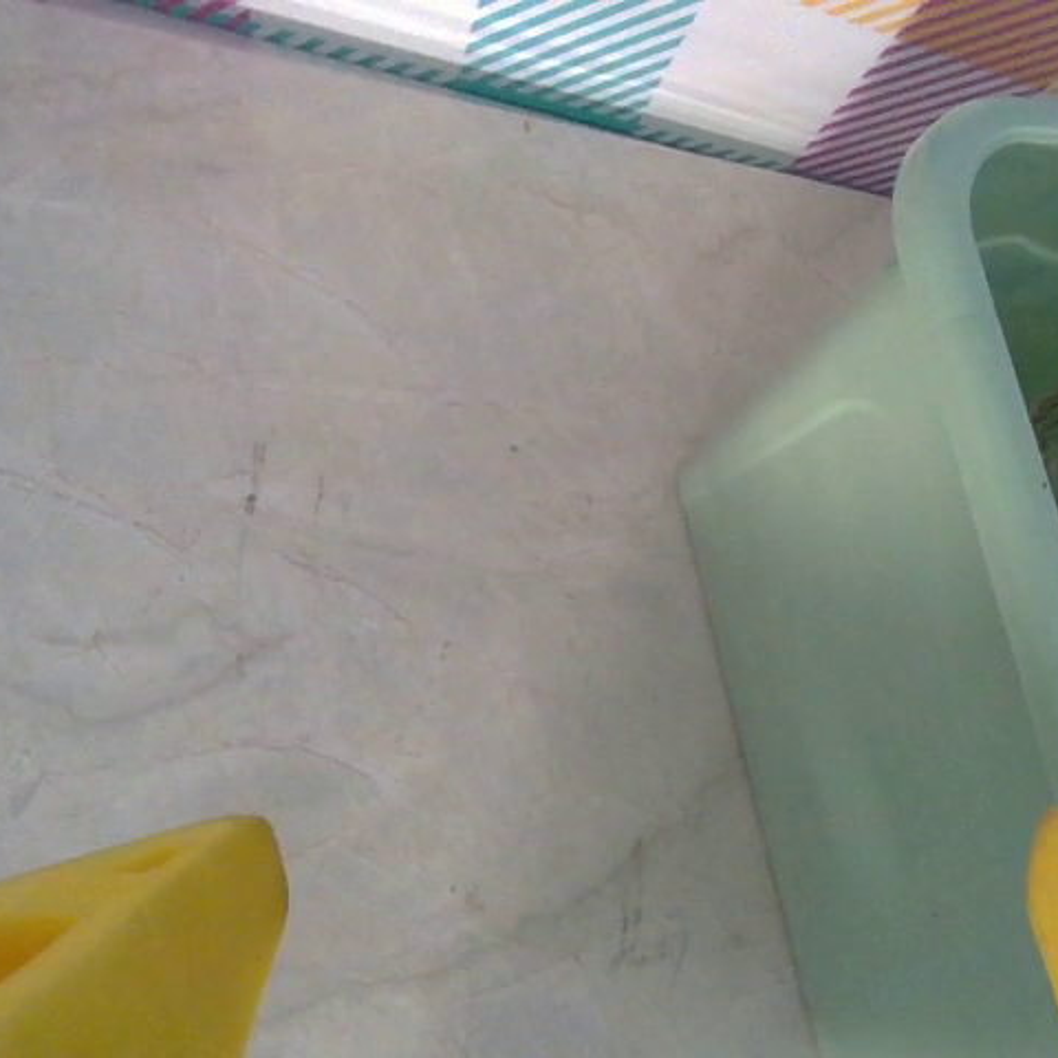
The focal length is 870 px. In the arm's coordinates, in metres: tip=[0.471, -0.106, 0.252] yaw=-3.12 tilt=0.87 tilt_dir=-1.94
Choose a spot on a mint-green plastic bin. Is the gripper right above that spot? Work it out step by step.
Mint-green plastic bin: pixel (920, 693)
Where the gripper would land: (377, 839)
Gap right in the image ~ 0.118 m
Gap up in the image ~ 0.035 m
Image right, in the arm's axes = (cos(yaw), sin(yaw)) = (cos(-3.12), sin(-3.12)) = (-1.000, -0.022)
Image up, in the arm's axes = (-sin(yaw), cos(yaw)) = (0.022, -1.000)
Move = gap right * image right + gap up * image up = 0.118 * (-1.000, -0.022) + 0.035 * (0.022, -1.000) = (-0.117, -0.038) m
New position = tip + move = (0.471, -0.106) + (-0.117, -0.038) = (0.354, -0.144) m
Distance to move = sqrt((-0.117)**2 + (-0.038)**2) = 0.123 m
Lined up (within 0.02 m)? 0.123 >= 0.02, so no
